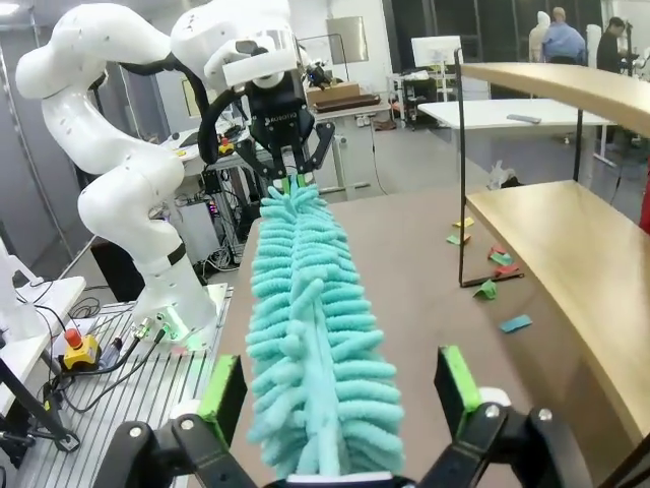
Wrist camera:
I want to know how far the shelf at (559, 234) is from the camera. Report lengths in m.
It's 0.36 metres away.

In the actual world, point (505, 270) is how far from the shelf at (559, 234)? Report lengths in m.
Best guess: 0.22 metres.

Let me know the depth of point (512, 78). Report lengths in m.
Looks like 0.27 metres.

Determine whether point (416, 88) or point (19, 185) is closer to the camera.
Point (19, 185), it seems.

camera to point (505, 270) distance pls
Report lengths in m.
The camera is 0.57 metres from point (505, 270).

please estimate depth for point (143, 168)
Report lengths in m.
I'd estimate 0.63 metres.

